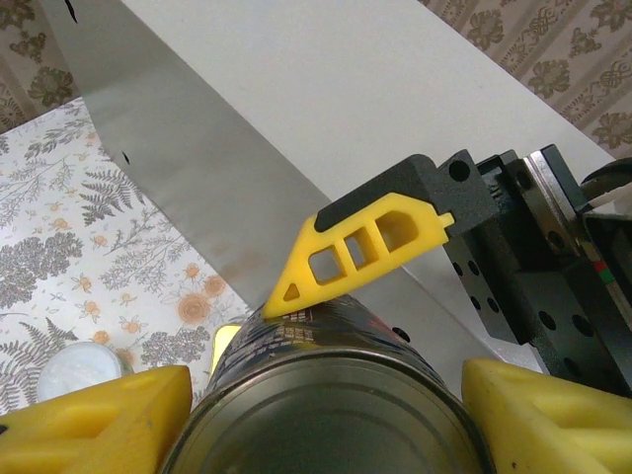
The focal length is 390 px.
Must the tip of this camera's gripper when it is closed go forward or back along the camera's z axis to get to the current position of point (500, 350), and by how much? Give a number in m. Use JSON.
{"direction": "forward", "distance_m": 0.114}

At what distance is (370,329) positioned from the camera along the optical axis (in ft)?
0.335

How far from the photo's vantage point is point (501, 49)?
26.76 inches

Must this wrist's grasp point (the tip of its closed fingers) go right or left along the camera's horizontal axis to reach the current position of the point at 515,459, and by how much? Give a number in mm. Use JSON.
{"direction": "right", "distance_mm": 34}

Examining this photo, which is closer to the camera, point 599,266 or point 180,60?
point 599,266

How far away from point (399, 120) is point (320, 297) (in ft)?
0.617

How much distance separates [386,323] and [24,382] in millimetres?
441

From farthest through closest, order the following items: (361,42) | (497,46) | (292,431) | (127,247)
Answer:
(497,46) → (127,247) → (361,42) → (292,431)

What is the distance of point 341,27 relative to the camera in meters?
0.295

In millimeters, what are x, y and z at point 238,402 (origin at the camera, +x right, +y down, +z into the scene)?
(-16, 33, 77)

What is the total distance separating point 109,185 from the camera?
568mm

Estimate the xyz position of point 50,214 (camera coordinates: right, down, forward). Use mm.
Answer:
(-374, -32, 531)

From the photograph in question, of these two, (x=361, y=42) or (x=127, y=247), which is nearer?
(x=361, y=42)

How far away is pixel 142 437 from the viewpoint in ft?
0.230

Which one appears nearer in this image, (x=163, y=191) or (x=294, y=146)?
(x=294, y=146)

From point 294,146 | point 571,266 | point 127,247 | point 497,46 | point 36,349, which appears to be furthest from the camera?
point 497,46

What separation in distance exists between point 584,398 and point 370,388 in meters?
0.039

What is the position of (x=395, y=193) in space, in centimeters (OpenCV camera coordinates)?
(2.1, -1.3, 10.8)

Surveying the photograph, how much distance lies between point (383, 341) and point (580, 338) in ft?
0.195

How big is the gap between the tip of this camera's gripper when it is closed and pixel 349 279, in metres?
0.030

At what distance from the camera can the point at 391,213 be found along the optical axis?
4.36 inches

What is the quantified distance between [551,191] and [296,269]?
77mm

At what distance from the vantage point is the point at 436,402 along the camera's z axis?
7.9 cm

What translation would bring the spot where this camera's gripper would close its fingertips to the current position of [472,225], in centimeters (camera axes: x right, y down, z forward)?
(4.0, -3.8, 1.2)

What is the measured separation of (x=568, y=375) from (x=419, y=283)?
101mm

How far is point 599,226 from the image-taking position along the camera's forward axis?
103 millimetres

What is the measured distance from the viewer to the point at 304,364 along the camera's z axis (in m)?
0.078
